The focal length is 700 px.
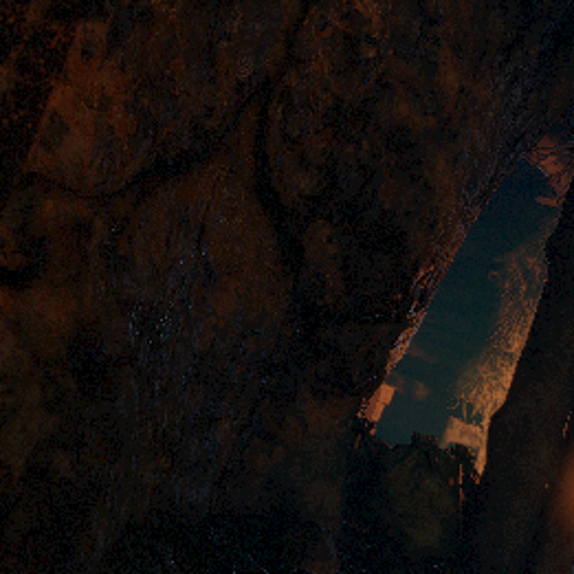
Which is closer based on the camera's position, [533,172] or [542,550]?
[542,550]

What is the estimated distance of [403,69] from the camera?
11.5ft

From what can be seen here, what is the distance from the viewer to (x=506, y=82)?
4.17 metres

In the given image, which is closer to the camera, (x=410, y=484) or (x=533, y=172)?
(x=410, y=484)

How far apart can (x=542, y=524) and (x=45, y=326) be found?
12.4ft

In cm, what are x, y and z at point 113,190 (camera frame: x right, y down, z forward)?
(-55, -30, 217)

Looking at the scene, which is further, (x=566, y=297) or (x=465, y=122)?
(x=566, y=297)

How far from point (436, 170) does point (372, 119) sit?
0.57 metres

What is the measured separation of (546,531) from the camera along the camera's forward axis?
479 cm

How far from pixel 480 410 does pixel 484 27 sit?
6.26 m

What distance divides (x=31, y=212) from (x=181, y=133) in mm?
849

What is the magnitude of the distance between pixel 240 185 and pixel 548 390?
2.60 meters

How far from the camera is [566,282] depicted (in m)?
4.85

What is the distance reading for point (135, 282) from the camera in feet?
7.58

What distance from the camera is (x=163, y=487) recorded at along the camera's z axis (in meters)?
3.04

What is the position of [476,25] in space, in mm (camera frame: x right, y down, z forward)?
(1000, -1412, 3861)

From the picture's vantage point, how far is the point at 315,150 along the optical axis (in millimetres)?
3320

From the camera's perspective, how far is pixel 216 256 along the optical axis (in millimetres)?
3069

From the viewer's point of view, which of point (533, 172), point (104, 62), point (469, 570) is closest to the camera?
point (104, 62)

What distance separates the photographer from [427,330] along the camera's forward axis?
10.4 m

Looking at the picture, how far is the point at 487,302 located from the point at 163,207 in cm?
816

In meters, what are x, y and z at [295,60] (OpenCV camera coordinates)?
(0.04, -0.97, 2.96)

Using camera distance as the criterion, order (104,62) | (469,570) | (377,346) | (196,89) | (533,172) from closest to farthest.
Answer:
(104,62), (196,89), (377,346), (469,570), (533,172)
